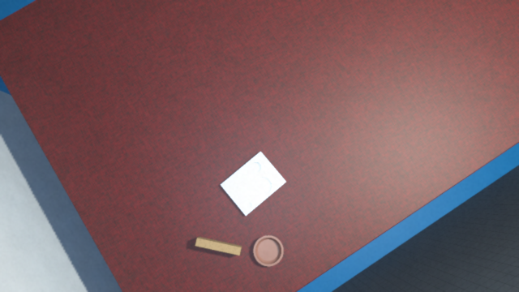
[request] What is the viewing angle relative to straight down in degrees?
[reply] 8°
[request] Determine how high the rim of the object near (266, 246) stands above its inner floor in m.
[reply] 0.012 m
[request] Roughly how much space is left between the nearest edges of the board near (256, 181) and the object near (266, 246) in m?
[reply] 0.059 m
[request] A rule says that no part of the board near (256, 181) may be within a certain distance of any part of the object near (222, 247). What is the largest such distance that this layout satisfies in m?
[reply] 0.068 m
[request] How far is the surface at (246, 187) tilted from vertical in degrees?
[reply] 90°
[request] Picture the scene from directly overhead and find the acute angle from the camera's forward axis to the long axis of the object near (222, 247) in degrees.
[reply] 78°
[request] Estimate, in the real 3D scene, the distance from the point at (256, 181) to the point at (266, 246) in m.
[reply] 0.150 m
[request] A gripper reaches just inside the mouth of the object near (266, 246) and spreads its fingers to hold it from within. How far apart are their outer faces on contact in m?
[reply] 0.058 m
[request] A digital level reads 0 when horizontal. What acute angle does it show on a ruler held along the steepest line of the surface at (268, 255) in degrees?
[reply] 0°
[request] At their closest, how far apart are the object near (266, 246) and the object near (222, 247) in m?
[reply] 0.027 m
